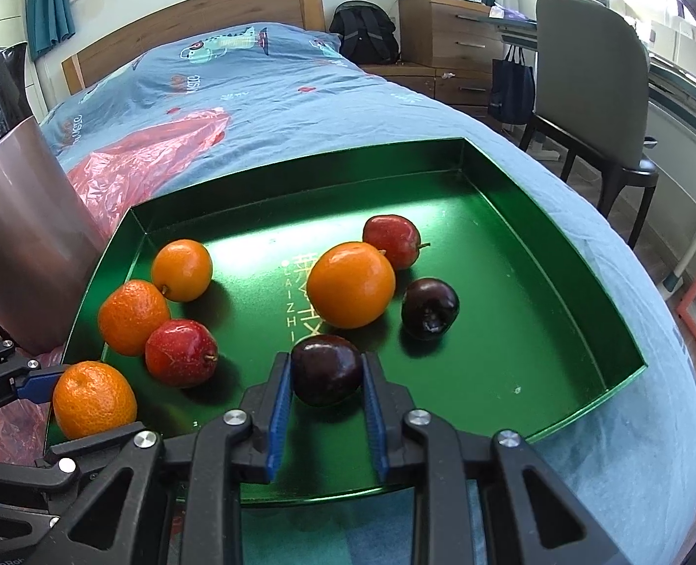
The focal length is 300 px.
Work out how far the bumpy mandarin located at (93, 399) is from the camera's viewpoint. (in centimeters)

I'd estimate 8.7 cm.

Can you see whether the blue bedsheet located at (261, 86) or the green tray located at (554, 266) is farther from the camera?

The blue bedsheet, I'd say.

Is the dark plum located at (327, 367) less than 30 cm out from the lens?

Yes

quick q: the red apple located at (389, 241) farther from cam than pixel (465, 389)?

Yes

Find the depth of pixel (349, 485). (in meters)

Depth: 0.103 m.

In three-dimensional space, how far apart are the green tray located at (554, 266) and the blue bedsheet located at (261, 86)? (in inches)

31.3 in

